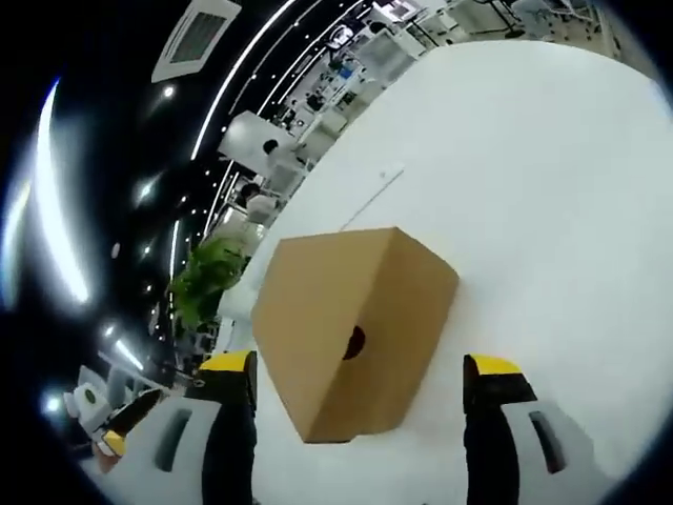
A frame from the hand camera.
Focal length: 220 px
Prompt: Let me know how far beyond pixel (300, 202) pixel (380, 66) sits along the viewing direction.
Response: 69.1cm.

Prompt: What depth does the camera see pixel (228, 127) at?
Response: 426.5cm.

Prompt: What's farther from the viewpoint: pixel (486, 339) or pixel (304, 225)?
Response: Pixel (304, 225).

Prompt: Tell me the distance between the camera and pixel (342, 334).
Response: 12.7cm.

